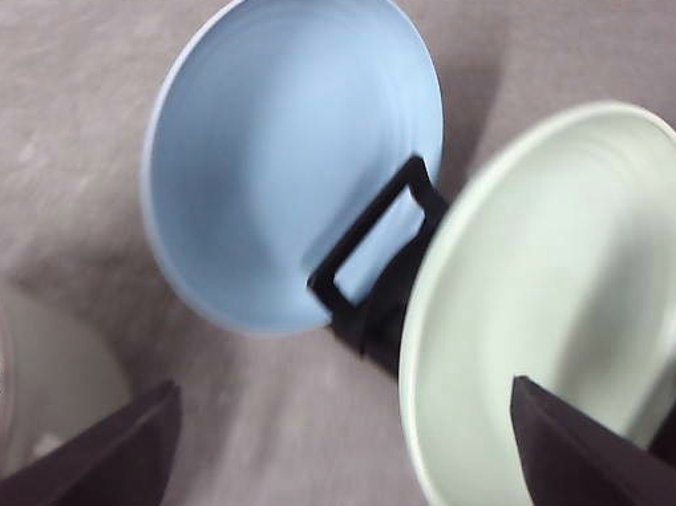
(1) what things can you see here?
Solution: there's a light blue plate or shallow bowl, a pale green one, a black thing with a looped handle, a pale rounded object at the left edge, and the dark gripper fingers.
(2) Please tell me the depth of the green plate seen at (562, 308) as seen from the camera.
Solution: The green plate seen at (562, 308) sits about 29.4 cm away.
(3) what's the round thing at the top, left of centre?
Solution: a plate or shallow bowl
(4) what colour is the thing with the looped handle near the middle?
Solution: it's black.
